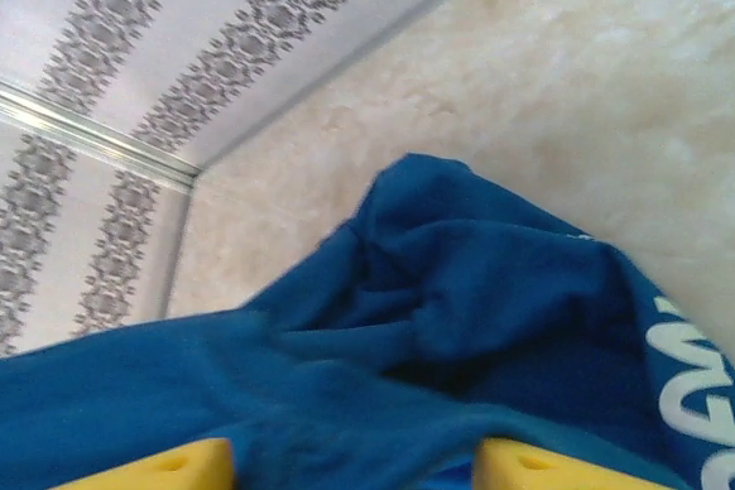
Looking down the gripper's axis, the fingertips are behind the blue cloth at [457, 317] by 6 inches.
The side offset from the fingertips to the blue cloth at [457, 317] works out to 2 inches to the right.
